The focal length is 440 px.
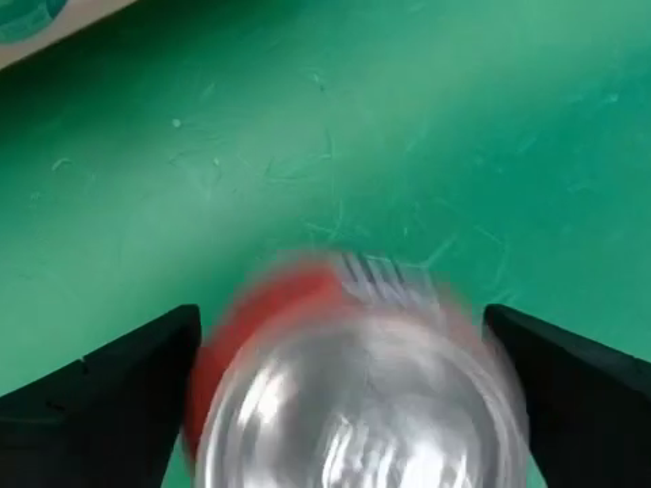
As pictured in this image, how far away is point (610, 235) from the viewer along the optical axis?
0.236 metres

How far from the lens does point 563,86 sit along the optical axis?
230 millimetres

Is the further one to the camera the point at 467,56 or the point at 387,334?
the point at 467,56

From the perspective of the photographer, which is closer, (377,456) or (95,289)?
(377,456)

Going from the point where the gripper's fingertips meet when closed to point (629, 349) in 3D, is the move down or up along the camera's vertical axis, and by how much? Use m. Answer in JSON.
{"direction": "down", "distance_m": 0.035}

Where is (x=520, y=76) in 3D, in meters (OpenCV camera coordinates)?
(0.097, -0.084, 0.224)

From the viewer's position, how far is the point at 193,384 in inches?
3.65

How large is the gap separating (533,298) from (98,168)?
0.699ft

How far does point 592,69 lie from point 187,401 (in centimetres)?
25.2

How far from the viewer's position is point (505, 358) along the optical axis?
3.92 inches

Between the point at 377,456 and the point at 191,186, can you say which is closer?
the point at 377,456

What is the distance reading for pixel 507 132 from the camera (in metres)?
0.223

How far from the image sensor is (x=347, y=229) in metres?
0.203

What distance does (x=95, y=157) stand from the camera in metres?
0.178

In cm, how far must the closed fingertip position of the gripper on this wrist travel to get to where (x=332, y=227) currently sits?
9.6

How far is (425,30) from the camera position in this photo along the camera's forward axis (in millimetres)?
213

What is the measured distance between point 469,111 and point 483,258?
0.235 ft

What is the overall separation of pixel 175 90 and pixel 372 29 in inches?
3.74

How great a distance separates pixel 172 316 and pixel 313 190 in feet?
0.375

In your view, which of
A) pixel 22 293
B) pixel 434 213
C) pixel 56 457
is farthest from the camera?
pixel 434 213

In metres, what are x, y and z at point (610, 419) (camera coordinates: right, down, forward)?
(0.045, 0.028, 0.071)

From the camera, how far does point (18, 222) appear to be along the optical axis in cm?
17.1

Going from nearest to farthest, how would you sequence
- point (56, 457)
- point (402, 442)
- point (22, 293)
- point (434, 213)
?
1. point (56, 457)
2. point (402, 442)
3. point (22, 293)
4. point (434, 213)

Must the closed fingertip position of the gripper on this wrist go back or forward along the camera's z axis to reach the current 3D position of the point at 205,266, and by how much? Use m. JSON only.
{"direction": "forward", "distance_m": 0.078}

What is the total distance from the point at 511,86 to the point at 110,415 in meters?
0.228

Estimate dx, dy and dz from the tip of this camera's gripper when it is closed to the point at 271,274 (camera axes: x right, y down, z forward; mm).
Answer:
(-28, -7, 85)

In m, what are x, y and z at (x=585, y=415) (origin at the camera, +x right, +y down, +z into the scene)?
(0.044, 0.029, 0.076)
